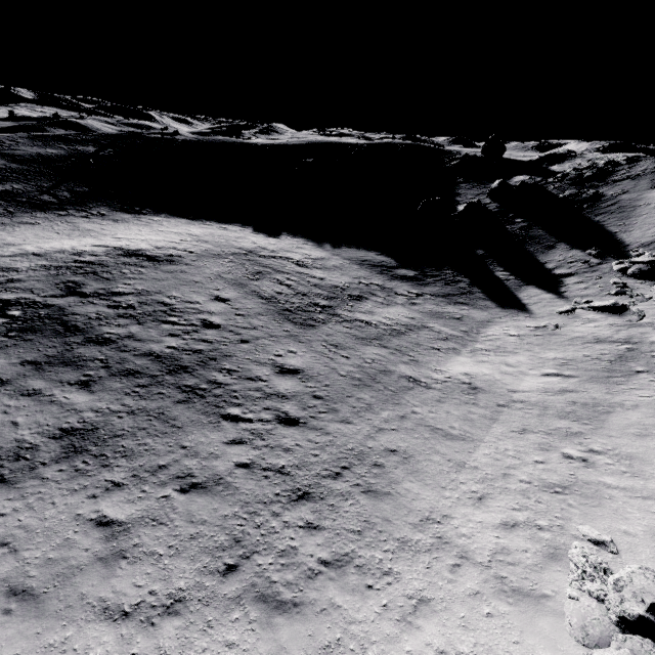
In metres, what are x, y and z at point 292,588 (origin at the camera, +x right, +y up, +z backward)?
(-0.88, -6.50, -8.14)

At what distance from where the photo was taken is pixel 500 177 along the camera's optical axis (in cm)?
4331

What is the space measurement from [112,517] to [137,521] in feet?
2.44

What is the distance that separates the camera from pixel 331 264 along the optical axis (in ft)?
93.6

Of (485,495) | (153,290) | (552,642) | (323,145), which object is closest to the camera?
(552,642)

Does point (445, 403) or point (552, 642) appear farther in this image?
point (445, 403)

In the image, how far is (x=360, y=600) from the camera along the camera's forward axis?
8031 mm

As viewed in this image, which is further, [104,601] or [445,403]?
[445,403]

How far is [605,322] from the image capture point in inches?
753

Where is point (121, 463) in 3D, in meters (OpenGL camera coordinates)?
(-6.79, -4.46, -10.78)

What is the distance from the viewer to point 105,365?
47.9 feet

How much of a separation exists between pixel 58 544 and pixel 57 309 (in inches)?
538

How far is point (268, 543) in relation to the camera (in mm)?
9039

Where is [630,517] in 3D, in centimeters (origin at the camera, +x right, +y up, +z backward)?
(888, -556, -959)

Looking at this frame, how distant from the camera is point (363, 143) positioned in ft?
193

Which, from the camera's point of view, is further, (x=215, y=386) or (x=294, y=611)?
(x=215, y=386)

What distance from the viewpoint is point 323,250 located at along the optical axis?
3188 cm

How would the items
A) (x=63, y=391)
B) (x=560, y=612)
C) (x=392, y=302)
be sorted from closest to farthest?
(x=560, y=612) → (x=63, y=391) → (x=392, y=302)

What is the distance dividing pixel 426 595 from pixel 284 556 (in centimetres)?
370

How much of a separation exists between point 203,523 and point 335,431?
5.44m

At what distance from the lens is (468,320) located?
22.0m

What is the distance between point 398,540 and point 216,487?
573cm

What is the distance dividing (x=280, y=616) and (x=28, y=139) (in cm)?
7053
